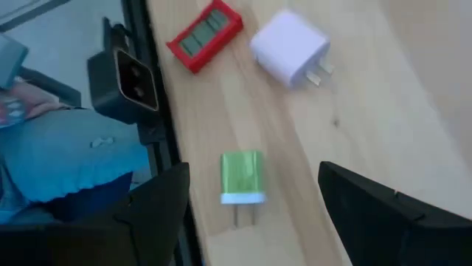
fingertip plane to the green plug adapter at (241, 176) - 0.044 meters
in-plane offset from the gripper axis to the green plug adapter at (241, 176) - 0.006 meters left, 0.028 meters down
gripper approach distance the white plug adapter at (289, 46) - 0.086 meters
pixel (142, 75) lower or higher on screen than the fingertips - higher
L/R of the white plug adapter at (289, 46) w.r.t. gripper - right
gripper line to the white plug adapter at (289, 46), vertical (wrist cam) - 0.052 meters up
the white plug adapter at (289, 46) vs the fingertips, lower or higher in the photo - higher
